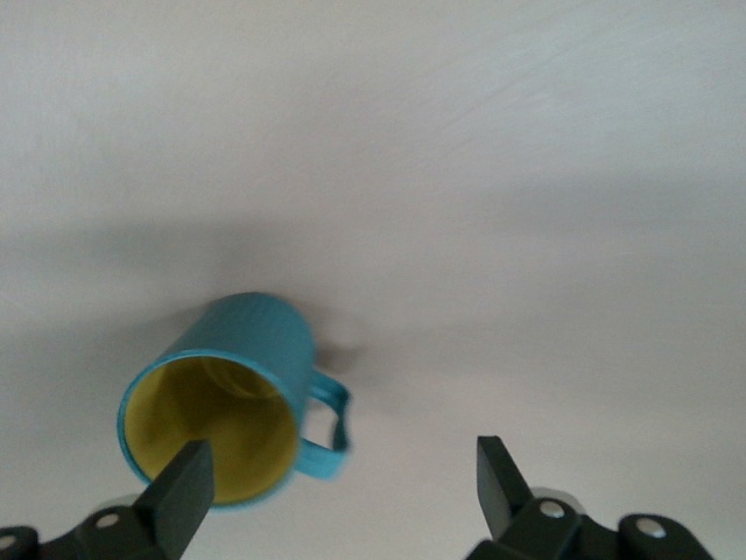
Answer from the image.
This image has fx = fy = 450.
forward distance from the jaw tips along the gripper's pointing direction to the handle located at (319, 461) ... 8.7 cm
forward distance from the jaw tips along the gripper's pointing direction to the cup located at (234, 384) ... 12.6 cm
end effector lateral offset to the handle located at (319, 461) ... left 2.0 cm
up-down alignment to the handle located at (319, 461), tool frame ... down 5.3 cm
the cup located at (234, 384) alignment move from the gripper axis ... left 7.9 cm and down 2.1 cm
